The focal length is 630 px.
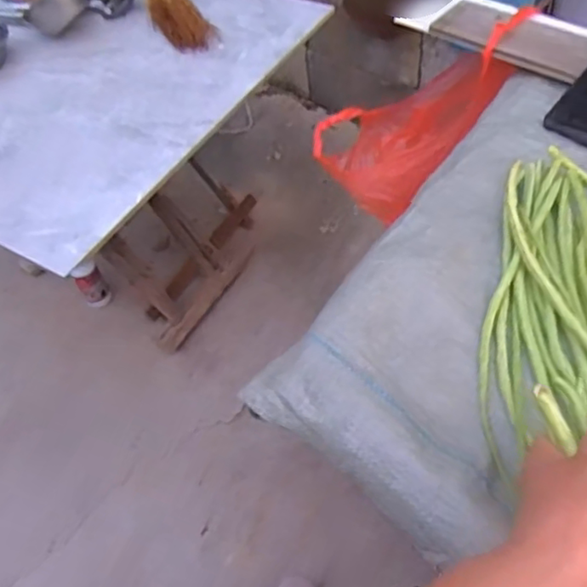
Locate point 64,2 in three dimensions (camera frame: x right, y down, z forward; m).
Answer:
(-0.458, -0.584, 1.248)

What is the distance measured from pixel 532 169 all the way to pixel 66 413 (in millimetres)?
1113

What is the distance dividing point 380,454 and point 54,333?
122.2 cm

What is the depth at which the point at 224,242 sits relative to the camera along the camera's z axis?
5.139ft

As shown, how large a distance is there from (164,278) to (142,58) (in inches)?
23.61

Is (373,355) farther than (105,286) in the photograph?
No

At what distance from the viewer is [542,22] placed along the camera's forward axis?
74.7cm

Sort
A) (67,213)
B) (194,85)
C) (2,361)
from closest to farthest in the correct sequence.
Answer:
(67,213) < (194,85) < (2,361)

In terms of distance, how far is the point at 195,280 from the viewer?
149.8cm

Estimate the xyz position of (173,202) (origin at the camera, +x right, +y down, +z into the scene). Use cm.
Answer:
(-28.0, -21.6, 147.3)

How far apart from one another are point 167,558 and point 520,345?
0.909m

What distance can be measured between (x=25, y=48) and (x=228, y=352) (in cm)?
76.0

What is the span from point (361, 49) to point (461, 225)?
3.903 ft

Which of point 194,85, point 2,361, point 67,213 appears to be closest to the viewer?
point 67,213

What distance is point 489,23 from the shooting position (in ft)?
2.512

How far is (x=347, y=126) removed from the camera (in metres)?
0.965

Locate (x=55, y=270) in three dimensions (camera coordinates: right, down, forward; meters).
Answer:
(-0.347, -0.035, 0.924)

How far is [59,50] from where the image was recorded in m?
1.282

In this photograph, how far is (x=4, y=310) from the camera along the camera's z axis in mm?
1539

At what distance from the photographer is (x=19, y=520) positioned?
121.4 cm

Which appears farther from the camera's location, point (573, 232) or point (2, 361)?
point (2, 361)

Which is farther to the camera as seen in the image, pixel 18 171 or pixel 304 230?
pixel 304 230

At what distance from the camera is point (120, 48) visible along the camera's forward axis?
1270 mm
